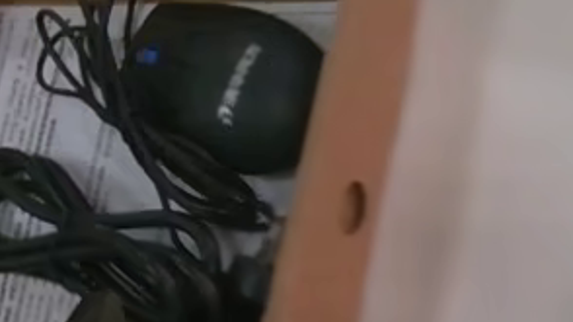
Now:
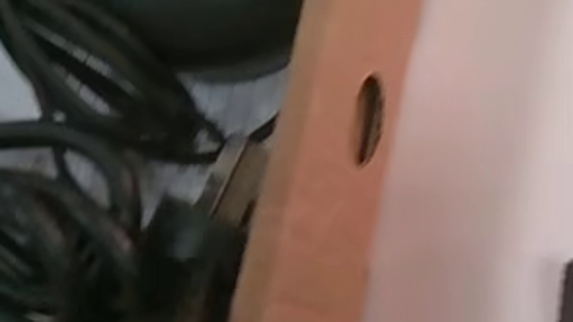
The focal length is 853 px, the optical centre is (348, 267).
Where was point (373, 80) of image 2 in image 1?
[356, 184]
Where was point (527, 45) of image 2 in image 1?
[460, 154]
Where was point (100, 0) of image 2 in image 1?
[195, 137]
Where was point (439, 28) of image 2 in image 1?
[407, 142]
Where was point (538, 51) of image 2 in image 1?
[468, 158]
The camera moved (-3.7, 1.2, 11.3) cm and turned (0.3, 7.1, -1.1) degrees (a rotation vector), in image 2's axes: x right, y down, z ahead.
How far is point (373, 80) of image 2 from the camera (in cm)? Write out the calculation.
In image 1: (356, 184)
Lens distortion: small
With the camera's turn undone = (356, 184) rotated by (-0.3, -7.1, 1.1) degrees = (251, 187)
Shift in x = 251 − 373 = -122 px
Pixels from centre = 251 − 348 = -97 px
Depth = (focal length × move right − pixels from centre × move ahead) / shift = (853 × (-3.7) − (-97) × 11.3) / (-122) = (-3156.1 − (-1096.1)) / (-122) = -2060 / (-122) = 16.9 cm
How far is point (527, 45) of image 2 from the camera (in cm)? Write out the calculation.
In image 1: (460, 154)
Lens distortion: small
With the camera's turn undone = (460, 154) rotated by (-0.3, -7.1, 1.1) degrees = (356, 161)
Shift in x = 356 − 527 = -171 px
Pixels from centre = 356 − 348 = 8 px
Depth = (focal length × move right − pixels from centre × move ahead) / shift = (853 × (-3.7) − 8 × 11.3) / (-171) = (-3156.1 − 90.4) / (-171) = -3246.5 / (-171) = 19.0 cm
